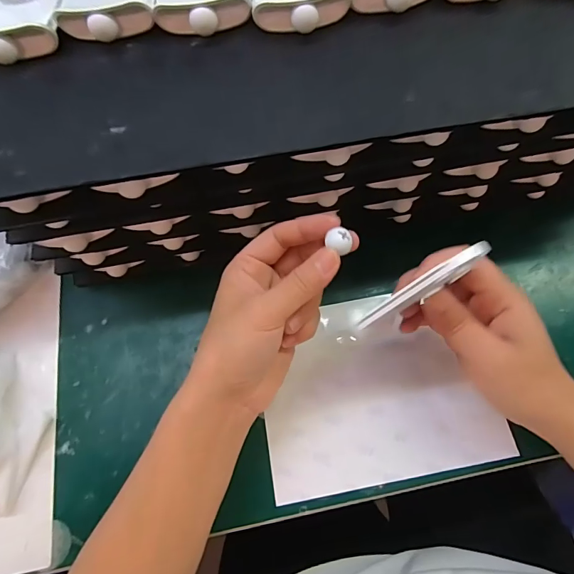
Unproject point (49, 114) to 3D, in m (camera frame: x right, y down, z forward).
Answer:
(-0.137, -0.100, 0.244)

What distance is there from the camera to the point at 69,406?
0.317 m

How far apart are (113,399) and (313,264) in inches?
7.62

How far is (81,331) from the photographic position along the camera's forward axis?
0.338 meters

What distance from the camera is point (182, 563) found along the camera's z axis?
241 millimetres

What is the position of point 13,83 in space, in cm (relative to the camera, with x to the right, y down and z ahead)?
(-16.3, -12.2, 25.5)

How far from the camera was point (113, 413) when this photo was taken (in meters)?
0.311

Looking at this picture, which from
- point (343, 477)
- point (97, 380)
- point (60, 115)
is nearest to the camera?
point (60, 115)

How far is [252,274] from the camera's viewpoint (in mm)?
255

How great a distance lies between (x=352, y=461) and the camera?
0.924 feet

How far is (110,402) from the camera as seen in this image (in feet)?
1.029

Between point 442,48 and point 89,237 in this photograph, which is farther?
point 89,237

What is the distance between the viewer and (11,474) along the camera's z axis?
0.957 ft

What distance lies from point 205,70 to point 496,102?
172 mm

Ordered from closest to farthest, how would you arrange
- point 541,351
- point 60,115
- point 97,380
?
point 541,351, point 60,115, point 97,380

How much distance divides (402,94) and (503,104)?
5.6cm

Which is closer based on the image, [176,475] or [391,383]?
[176,475]

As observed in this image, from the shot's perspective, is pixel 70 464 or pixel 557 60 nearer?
pixel 557 60

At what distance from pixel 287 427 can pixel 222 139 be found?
20.2 cm

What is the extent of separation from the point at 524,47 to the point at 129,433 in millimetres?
371

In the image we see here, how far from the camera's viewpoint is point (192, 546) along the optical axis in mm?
245

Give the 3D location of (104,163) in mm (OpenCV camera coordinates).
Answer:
(-98, -67, 226)

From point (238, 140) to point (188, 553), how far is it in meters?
0.242
